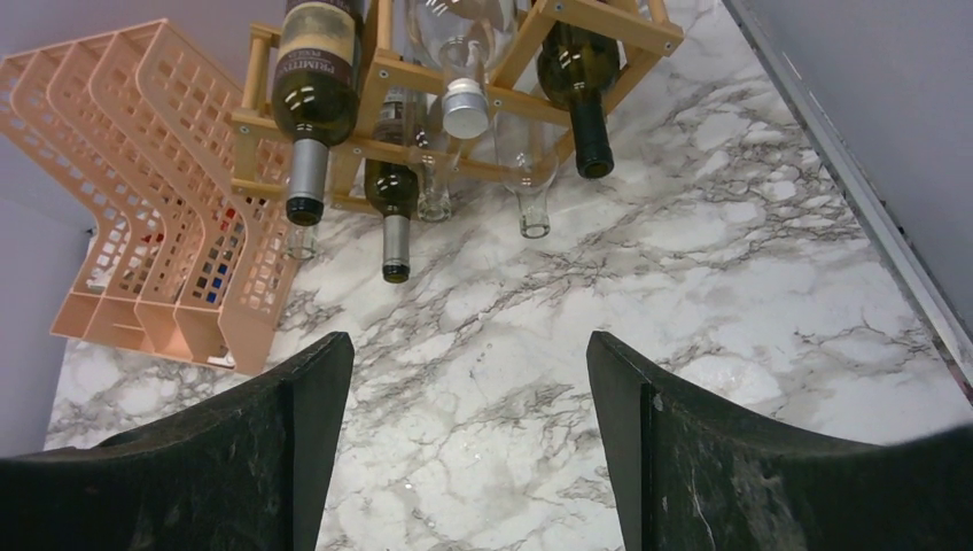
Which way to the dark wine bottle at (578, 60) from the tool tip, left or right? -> right
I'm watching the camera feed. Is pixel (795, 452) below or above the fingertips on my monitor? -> below
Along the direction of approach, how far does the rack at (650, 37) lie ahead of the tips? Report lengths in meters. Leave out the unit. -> 0.322
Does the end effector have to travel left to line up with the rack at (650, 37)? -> no
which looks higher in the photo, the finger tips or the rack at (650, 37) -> the rack at (650, 37)
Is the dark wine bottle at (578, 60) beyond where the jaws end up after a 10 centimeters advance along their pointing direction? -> yes
